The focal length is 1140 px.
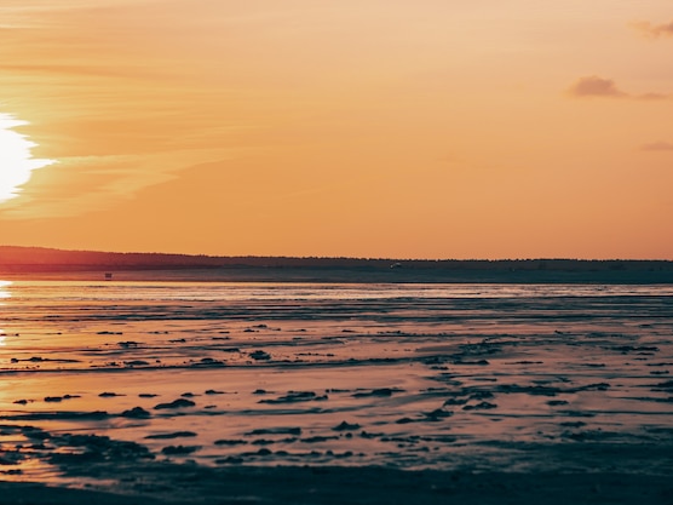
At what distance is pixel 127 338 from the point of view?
37.4 meters

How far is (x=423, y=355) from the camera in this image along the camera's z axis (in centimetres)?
3182

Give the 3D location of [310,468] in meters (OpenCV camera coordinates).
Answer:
(-0.34, 2.83, 14.98)

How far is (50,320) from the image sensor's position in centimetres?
4782

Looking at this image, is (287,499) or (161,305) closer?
(287,499)

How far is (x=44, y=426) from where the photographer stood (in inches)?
726

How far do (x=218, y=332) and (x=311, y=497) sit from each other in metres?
27.3

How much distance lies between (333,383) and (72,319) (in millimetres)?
26455

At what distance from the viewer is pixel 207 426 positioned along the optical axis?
18444 mm

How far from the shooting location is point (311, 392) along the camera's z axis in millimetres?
22920

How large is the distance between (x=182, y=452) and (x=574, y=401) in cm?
886

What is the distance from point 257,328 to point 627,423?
24814mm

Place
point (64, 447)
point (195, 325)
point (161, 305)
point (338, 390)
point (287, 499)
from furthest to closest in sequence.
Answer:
point (161, 305)
point (195, 325)
point (338, 390)
point (64, 447)
point (287, 499)

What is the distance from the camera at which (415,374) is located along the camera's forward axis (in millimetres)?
26617

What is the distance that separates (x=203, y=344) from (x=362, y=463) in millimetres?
20098

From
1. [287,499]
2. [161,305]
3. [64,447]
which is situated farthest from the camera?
[161,305]

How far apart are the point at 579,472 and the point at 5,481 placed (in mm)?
7306

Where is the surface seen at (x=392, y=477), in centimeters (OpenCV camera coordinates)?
(71, 285, 1447)

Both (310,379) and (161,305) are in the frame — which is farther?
(161,305)

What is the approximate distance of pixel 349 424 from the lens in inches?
737

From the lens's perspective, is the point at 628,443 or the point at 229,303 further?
the point at 229,303

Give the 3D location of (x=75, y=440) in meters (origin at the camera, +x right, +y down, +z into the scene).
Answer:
(-3.93, 2.83, 17.19)

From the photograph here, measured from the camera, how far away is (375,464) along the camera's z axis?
604 inches
